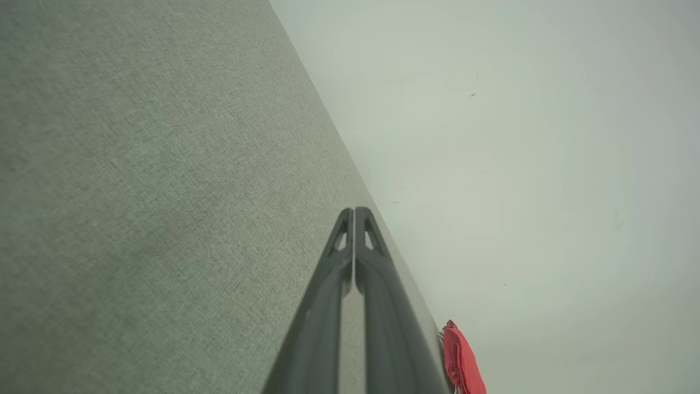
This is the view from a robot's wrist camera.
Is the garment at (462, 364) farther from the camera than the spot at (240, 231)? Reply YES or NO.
YES
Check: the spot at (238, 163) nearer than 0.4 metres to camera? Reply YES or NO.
YES
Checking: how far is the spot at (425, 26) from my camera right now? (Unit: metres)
0.477 metres
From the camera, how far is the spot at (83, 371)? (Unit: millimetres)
107 millimetres
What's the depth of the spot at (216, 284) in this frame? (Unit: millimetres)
176 millimetres
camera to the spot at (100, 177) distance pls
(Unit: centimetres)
13.6 centimetres
